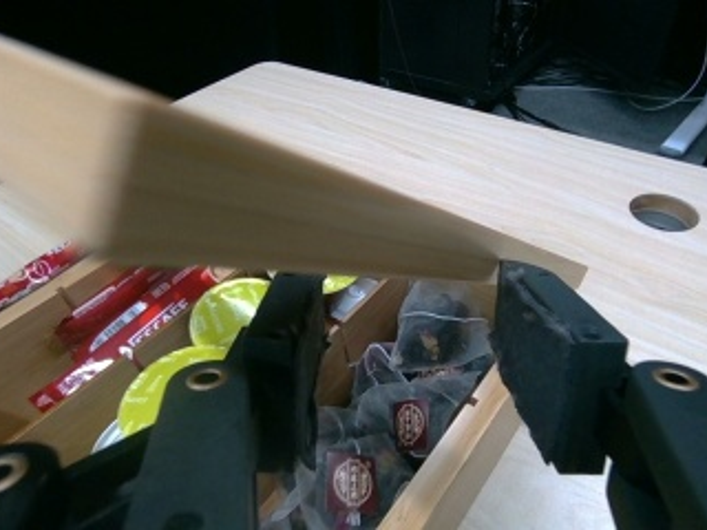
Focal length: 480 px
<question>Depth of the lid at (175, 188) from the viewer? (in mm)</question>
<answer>48mm</answer>
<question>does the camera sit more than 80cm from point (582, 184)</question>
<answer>no</answer>
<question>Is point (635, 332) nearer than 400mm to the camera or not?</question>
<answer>yes</answer>
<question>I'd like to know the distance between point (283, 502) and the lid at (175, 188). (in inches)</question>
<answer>7.1in</answer>
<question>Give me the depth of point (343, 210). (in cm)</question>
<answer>6.7cm</answer>
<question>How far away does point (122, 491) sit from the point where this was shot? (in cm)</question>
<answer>6.3cm</answer>
